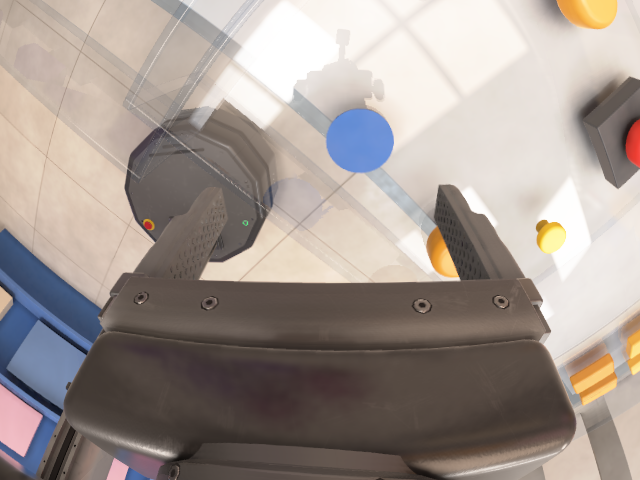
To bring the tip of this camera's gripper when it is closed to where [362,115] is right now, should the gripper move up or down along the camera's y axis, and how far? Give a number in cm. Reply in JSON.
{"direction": "up", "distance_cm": 9.6}

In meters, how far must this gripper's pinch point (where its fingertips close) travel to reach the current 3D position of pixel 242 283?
0.09

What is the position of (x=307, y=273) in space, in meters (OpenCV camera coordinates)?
(-0.057, 0.153, 1.457)

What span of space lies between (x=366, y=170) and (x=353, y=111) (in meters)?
0.06

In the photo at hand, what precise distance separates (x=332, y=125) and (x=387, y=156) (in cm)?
6.2

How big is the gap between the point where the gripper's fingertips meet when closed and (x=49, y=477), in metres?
0.68

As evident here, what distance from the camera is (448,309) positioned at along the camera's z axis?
0.07 metres

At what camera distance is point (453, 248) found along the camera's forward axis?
132 millimetres

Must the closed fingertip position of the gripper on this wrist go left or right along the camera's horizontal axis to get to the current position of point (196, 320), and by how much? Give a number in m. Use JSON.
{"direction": "left", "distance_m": 0.033}

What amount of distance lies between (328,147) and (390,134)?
61 mm

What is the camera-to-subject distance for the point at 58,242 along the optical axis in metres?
1.48

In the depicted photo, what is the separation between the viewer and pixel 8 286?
1272 mm

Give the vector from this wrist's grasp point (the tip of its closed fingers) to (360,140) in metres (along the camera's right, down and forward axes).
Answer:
(0.034, -0.076, 0.135)

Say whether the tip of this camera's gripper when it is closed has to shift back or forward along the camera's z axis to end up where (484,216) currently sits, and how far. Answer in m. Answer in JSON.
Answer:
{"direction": "back", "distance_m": 0.037}

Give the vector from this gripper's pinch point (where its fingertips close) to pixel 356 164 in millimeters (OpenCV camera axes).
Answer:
(32, -55, 149)

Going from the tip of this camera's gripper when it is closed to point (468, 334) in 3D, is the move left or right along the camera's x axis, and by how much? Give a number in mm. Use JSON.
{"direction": "right", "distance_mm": 27}

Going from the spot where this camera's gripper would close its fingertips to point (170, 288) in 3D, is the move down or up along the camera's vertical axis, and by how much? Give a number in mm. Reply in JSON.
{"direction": "down", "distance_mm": 33}

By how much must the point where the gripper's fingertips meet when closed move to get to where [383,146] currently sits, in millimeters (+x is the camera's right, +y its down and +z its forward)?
(57, -71, 136)

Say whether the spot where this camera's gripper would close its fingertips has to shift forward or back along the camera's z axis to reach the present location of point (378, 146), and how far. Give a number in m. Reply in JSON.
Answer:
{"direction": "forward", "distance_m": 0.137}

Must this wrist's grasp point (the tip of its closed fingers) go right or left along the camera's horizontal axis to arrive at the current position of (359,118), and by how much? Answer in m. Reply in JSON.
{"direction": "right", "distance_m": 0.032}
